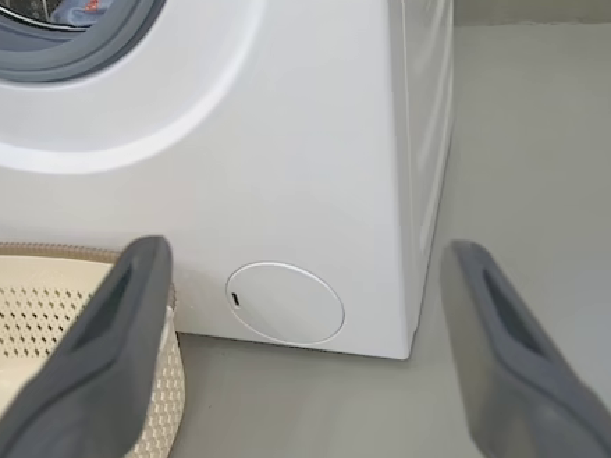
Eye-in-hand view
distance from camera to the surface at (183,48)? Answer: 18.3 inches
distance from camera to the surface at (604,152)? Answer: 33.1 inches
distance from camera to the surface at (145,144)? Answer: 20.6 inches
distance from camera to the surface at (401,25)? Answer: 17.0 inches
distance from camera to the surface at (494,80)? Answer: 39.9 inches
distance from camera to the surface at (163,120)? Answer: 20.1 inches
